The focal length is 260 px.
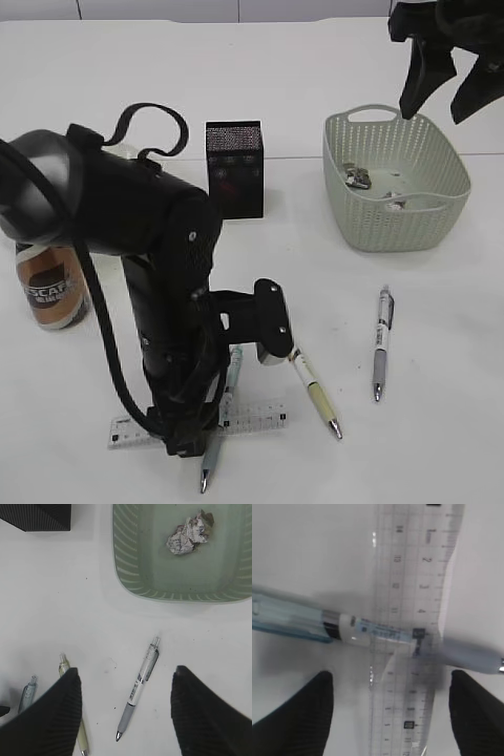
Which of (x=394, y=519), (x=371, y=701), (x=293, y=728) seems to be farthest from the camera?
(x=371, y=701)

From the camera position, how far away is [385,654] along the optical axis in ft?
0.370

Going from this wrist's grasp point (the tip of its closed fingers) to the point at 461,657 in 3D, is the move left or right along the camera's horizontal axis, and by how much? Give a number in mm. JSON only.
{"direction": "right", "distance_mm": 30}

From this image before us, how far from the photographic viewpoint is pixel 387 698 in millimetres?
125

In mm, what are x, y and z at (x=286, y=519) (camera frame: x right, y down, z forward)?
(-35, -42, 99)

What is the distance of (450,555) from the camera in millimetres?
101

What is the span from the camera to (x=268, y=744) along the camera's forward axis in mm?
68

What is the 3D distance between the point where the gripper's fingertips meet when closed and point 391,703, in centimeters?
0.9

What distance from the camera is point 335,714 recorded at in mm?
130

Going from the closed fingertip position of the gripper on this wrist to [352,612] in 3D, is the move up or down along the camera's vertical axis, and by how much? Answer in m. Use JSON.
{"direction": "up", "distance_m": 0.035}

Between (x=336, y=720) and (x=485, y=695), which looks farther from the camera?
(x=336, y=720)

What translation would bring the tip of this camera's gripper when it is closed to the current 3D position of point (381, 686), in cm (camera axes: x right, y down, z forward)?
(-0.5, -0.1, 0.1)

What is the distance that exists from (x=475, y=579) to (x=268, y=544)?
86 mm

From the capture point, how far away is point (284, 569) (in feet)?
0.344

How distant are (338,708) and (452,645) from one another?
0.063m

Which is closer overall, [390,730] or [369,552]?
[369,552]

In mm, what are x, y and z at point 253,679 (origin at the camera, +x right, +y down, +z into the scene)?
(-56, 22, 122)

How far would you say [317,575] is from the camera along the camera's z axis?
0.106 meters

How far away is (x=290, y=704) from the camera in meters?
0.090

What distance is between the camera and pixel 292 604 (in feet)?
0.344

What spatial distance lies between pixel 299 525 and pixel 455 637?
81 mm

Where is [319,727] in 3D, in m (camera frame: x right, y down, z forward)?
(-0.022, 0.037, 0.101)

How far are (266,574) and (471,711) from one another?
9.4 centimetres

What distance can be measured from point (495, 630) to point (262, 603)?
0.330 feet

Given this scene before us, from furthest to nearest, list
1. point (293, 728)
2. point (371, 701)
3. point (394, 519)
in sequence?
1. point (371, 701)
2. point (394, 519)
3. point (293, 728)

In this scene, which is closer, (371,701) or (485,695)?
(485,695)
